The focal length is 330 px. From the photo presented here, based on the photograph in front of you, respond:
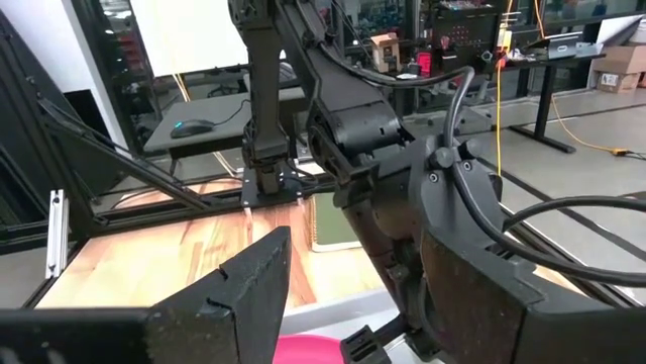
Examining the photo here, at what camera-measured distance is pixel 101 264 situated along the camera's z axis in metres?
0.540

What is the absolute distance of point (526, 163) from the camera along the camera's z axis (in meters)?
2.559

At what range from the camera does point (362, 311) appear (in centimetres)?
39.7

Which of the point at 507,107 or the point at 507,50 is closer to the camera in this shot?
the point at 507,50

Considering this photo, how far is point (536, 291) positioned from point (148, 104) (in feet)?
12.116

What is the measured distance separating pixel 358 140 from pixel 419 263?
110 mm

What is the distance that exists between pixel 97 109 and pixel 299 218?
3108mm

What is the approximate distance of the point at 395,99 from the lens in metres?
2.502

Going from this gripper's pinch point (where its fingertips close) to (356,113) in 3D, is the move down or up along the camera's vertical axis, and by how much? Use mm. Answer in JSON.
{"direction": "up", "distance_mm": 76}

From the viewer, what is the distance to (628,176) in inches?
88.29

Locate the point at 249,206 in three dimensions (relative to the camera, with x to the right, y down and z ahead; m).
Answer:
(-0.154, 0.047, 0.638)

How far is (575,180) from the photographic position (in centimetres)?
225.5

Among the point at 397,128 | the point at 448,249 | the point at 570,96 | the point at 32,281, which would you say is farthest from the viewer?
the point at 570,96

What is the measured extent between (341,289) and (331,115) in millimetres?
264

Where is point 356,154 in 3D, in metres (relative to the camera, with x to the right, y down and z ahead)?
(0.023, -0.023, 0.267)

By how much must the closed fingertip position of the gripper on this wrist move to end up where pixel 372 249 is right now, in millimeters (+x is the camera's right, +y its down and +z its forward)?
(27, 38, 169)

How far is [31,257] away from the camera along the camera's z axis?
57.8cm

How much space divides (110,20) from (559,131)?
13.769 feet

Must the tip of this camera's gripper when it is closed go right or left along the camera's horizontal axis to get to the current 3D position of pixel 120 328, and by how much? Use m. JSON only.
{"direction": "left", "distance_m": 0.033}

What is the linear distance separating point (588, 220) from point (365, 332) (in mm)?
2129

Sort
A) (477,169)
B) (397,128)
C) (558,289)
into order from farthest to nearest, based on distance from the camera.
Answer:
(397,128)
(477,169)
(558,289)

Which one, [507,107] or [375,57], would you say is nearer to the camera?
[375,57]

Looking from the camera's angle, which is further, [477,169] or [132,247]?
[132,247]

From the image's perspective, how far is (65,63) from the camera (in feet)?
8.899

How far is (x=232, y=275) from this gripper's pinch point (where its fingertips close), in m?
0.050

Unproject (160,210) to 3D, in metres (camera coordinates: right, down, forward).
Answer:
(-0.337, 0.057, 0.655)

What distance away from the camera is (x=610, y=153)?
257.8 cm
